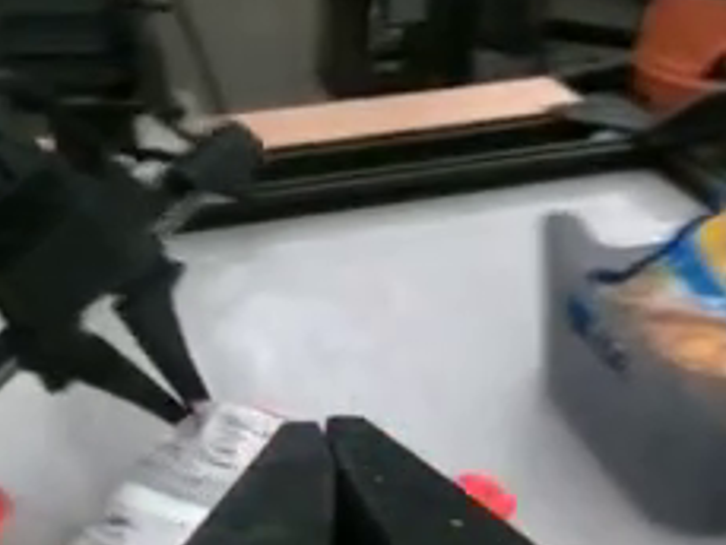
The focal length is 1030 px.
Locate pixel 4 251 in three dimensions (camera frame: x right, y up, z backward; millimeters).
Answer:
(-126, 7, -345)

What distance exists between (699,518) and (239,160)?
0.22m

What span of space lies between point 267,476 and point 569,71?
121.54 inches

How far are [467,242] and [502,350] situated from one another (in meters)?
0.11

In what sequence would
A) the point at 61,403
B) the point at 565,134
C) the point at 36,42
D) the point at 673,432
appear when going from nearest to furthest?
the point at 673,432 < the point at 61,403 < the point at 36,42 < the point at 565,134

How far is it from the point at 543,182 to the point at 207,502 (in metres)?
0.38

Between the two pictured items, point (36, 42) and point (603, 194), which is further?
point (603, 194)

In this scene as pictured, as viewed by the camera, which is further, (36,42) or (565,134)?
(565,134)

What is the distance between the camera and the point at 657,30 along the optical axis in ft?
9.04

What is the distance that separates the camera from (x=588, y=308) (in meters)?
0.43

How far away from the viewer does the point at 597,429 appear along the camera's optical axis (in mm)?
440

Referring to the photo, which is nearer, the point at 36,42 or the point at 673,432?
the point at 673,432

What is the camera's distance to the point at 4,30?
0.52 metres

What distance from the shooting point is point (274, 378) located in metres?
0.49

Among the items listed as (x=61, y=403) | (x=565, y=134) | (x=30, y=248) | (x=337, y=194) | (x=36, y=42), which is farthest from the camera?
(x=565, y=134)

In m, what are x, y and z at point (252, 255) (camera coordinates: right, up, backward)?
(-0.066, 0.010, -0.588)

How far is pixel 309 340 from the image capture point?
51.6cm

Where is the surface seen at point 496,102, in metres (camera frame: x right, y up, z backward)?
(0.093, 0.123, -0.763)

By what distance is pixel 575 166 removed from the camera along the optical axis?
0.69 m

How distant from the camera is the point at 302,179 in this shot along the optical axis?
647 mm

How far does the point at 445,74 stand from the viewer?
115.83 inches

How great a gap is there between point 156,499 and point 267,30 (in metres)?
3.24

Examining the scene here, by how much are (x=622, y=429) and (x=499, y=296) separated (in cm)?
15.0
